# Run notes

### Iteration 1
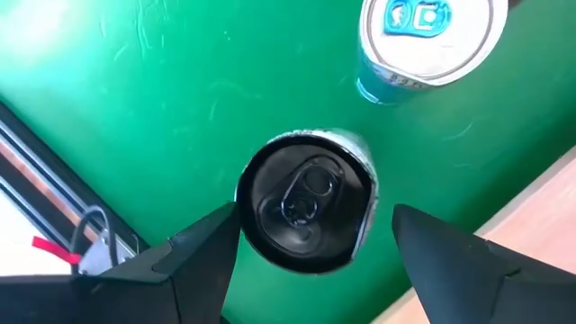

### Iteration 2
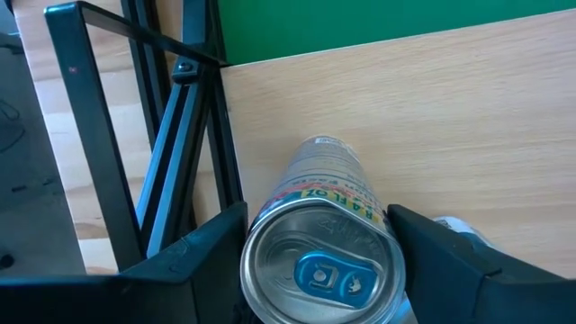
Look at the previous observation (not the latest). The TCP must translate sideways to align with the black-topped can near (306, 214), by 0.4 cm left.
